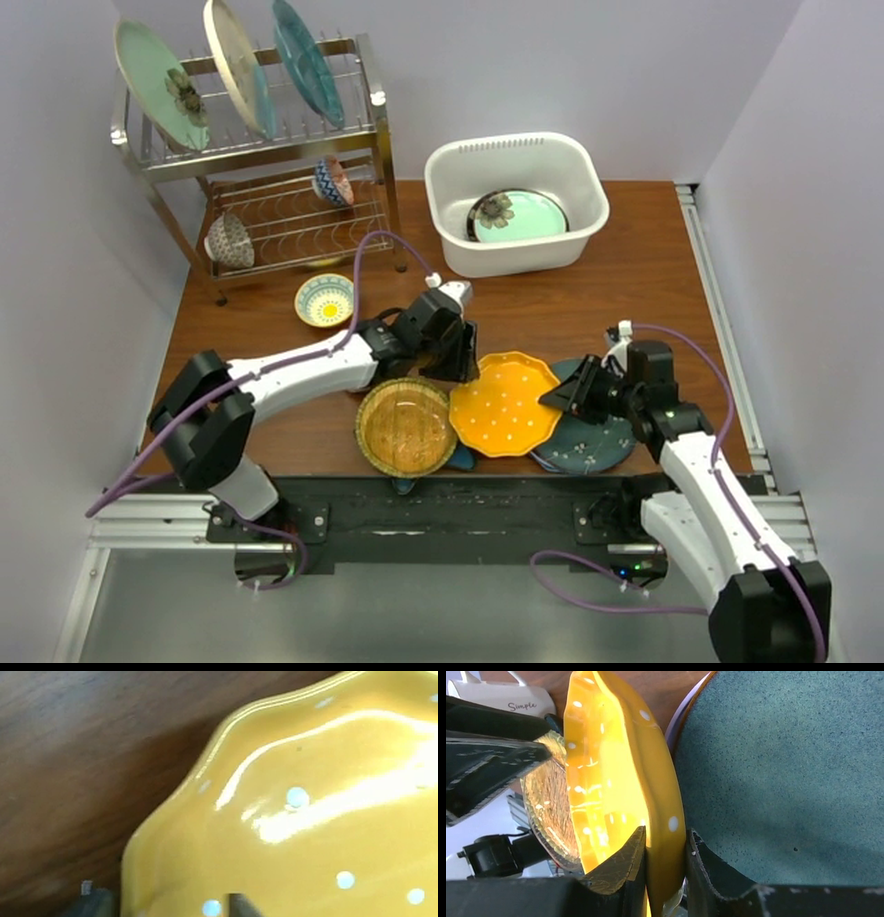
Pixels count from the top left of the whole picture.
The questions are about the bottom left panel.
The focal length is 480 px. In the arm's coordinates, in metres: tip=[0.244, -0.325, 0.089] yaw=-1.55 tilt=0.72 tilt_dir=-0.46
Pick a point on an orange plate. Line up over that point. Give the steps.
Orange plate: pixel (360, 844)
Spot straight below the gripper: (152, 886)
Error right in the picture ~ 0.077 m
Error up in the picture ~ 0.009 m
Picture right, in the arm's axes = (cos(yaw), sin(yaw)) = (cos(-1.55), sin(-1.55)) = (0.021, -1.000)
Picture up, in the arm's axes = (-sin(yaw), cos(yaw)) = (1.000, 0.021)
Move = error right * picture right + error up * picture up = 0.077 * (0.021, -1.000) + 0.009 * (1.000, 0.021) = (0.011, -0.077) m
New position = tip + move = (0.244, -0.325) + (0.011, -0.077) = (0.255, -0.402) m
Distance to move = sqrt(0.011**2 + (-0.077)**2) = 0.078 m
Lined up before moving (within 0.02 m)? 0.078 >= 0.02, so no
